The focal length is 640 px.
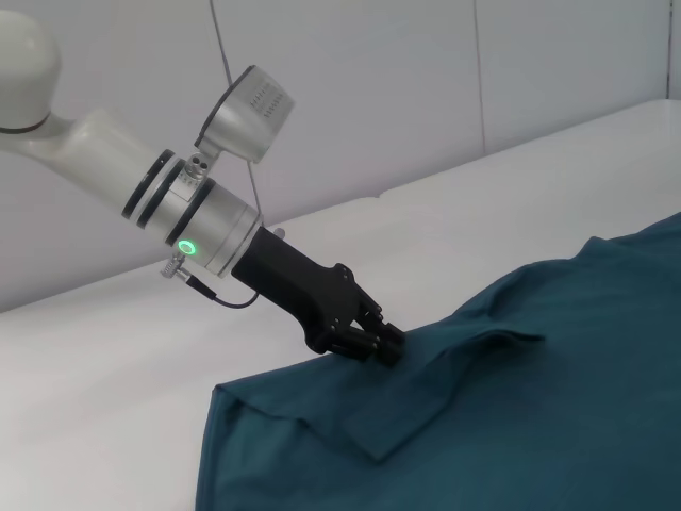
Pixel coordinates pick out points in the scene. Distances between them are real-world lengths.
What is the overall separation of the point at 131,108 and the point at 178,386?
1.210 feet

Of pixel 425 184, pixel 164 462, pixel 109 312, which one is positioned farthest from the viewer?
pixel 425 184

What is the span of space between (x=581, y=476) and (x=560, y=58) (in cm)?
76.8

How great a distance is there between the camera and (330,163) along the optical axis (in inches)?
35.17

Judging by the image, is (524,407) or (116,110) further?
(116,110)

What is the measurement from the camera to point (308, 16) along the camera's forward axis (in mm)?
803

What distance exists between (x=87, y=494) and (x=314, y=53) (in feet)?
1.91

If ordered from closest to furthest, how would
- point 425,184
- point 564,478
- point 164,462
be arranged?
point 564,478 < point 164,462 < point 425,184

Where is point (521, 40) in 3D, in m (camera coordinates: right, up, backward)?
(0.254, 0.315, -0.946)

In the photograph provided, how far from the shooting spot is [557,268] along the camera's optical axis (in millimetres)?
625

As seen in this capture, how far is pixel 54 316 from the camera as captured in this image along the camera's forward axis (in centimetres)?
73.7

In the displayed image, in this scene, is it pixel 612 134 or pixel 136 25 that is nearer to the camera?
pixel 136 25

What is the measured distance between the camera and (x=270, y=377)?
0.53 metres

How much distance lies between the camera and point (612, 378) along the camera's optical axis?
0.46 meters

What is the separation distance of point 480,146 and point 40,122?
2.297ft

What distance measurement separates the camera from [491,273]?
65.0cm

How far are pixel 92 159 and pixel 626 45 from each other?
0.90 meters

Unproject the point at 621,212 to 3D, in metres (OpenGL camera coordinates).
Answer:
(0.307, 0.050, -0.727)

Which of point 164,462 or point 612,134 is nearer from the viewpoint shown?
point 164,462

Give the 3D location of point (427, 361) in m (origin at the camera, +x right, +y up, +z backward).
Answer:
(0.064, -0.084, -0.520)

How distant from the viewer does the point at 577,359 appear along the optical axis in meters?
0.49

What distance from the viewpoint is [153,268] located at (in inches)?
32.45

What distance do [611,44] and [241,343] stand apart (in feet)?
2.56
